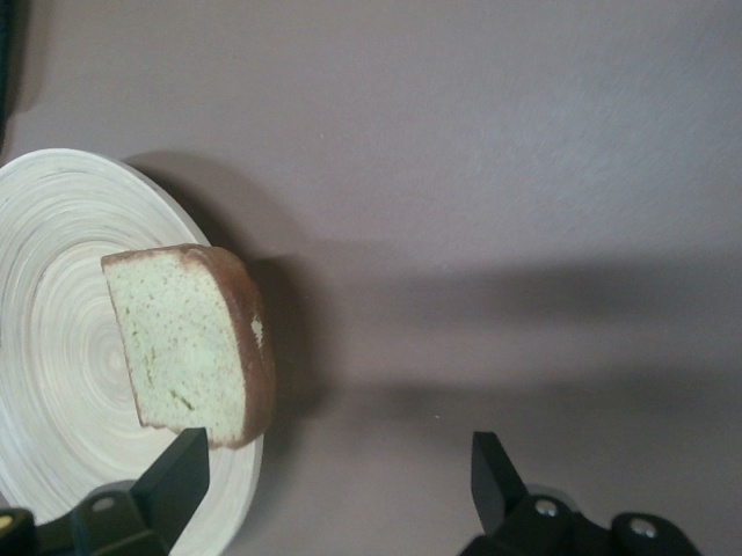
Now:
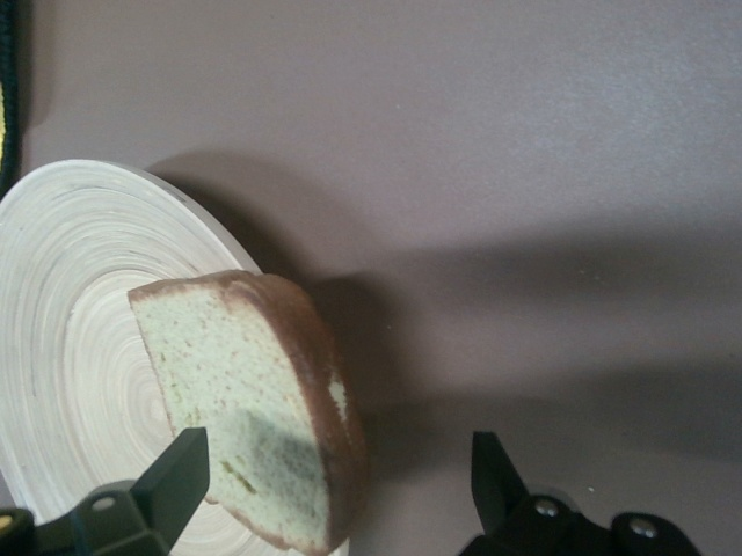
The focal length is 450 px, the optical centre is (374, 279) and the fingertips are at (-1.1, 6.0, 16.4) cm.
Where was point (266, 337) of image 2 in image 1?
[210, 288]
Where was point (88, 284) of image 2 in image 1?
[63, 251]
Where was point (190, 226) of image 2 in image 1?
[159, 209]
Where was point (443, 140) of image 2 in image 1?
[352, 164]
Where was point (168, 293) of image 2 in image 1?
[138, 258]
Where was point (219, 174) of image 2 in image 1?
[184, 170]
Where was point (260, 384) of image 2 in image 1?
[204, 322]
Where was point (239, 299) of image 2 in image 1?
[194, 261]
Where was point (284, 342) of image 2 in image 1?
[223, 290]
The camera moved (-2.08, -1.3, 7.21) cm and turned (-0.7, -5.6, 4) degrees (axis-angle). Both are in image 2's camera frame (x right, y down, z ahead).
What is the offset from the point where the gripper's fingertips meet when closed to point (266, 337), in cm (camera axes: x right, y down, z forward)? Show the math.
Match in image 1: (210, 288)
Lens distortion: small
With the camera's turn undone = (210, 288) rotated by (0.7, 5.6, -4) degrees = (259, 292)
Parallax in y = 292 - 337 = -45 px
Pixels from centre = 292 - 279 = 13 px
Depth = (focal length * move down - pixels from centre * move ahead) / parallax = (450 * (-1.3) - 13 * 7.21) / (-45) = (-585 - 93.73) / (-45) = -678.73 / (-45) = 15.1 cm
Right of the camera = (x - centre x) * depth / focal length = (266 - 374) * 15.1 / 450 = -3.6 cm
Down from the camera = (y - centre y) * depth / focal length = (337 - 279) * 15.1 / 450 = 1.9 cm
Offset = (right, down, depth) - fingertips = (-3.6, 1.9, 15.1) - (-1.1, 6.0, 16.4) = (-2.5, -4.1, -1.3) cm
Between the fingers? no
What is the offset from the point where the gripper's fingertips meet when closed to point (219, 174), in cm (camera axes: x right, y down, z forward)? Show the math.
Match in image 1: (184, 170)
Lens distortion: small
With the camera's turn undone = (184, 170) rotated by (0.7, 5.6, -4) degrees = (226, 180)
Parallax in x = 226 - 219 = 7 px, too small to triangulate
Depth by eye: about 23.3 cm
Right of the camera = (x - centre x) * depth / focal length = (219 - 374) * 23.3 / 450 = -8.0 cm
Down from the camera = (y - centre y) * depth / focal length = (174 - 279) * 23.3 / 450 = -5.4 cm
Offset = (right, down, depth) - fingertips = (-8.0, -5.4, 23.3) - (-1.1, 6.0, 16.4) = (-6.9, -11.4, 6.9) cm
Between the fingers? no
